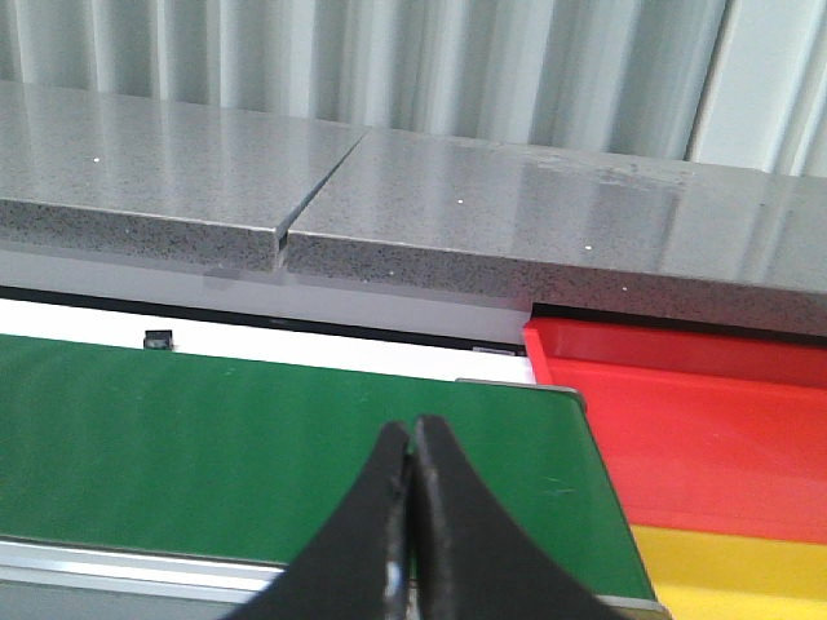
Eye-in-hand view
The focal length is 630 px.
Is the yellow tray located at (735, 568) higher or lower than the gripper's aim point in the wrist camera, and by what distance?
[1] up: 185 mm
[2] down: 185 mm
2
How much left-right adjustment before the fingers are lined up with the yellow tray located at (735, 568)?
[1] left: 169 mm
[2] right: 169 mm
2
How far should the hand move laterally to line up with the red tray located at (699, 428)?
[1] right: 214 mm
[2] left: 214 mm
1
